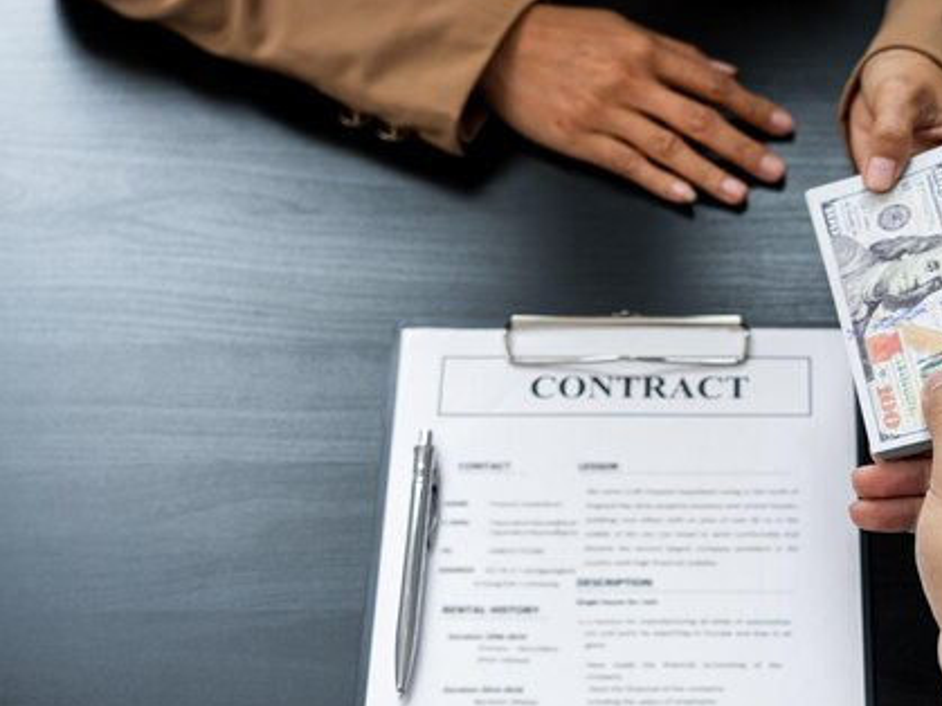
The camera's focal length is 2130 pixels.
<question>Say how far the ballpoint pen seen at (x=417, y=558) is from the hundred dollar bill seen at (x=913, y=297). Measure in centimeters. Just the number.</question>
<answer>24.5</answer>
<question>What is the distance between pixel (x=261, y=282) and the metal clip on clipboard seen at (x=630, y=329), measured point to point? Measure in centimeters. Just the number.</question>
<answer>17.7</answer>
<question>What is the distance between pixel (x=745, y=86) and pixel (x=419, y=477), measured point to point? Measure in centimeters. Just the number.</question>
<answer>26.9</answer>
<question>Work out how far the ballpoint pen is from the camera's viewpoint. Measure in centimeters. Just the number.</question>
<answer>92.6</answer>
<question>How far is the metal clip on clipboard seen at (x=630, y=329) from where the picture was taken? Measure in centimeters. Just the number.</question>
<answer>98.5</answer>
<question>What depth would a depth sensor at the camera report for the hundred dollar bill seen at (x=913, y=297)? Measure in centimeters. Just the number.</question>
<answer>93.4</answer>
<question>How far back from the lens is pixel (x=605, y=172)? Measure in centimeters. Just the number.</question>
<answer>103.7</answer>
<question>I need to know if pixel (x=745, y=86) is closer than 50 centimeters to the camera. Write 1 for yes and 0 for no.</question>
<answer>0</answer>
